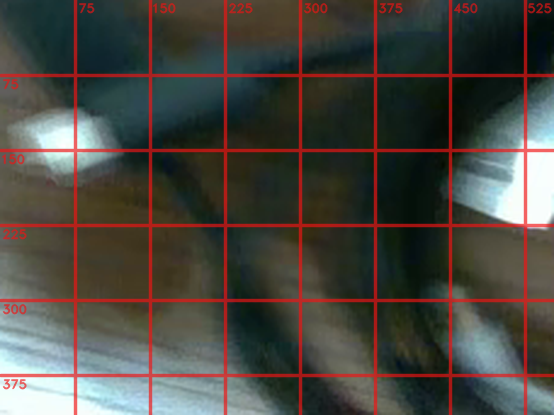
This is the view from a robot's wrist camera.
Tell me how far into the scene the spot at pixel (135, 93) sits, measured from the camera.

roughly 10.2 cm

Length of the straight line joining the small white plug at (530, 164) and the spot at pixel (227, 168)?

roughly 4.3 cm

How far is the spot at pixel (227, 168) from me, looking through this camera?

roughly 11.5 cm

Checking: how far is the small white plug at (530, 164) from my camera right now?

roughly 11.3 cm

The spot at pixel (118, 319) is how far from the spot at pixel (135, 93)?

roughly 3.5 cm

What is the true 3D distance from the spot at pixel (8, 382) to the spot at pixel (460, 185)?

roughly 7.3 cm

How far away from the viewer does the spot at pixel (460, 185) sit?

roughly 11.5 cm

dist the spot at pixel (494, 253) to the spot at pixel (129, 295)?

roughly 5.7 cm

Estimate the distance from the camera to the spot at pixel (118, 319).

roughly 11.7 cm

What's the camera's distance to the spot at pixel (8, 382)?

roughly 11.5 cm

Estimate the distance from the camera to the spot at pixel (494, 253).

roughly 12.5 cm

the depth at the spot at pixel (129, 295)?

roughly 11.6 cm

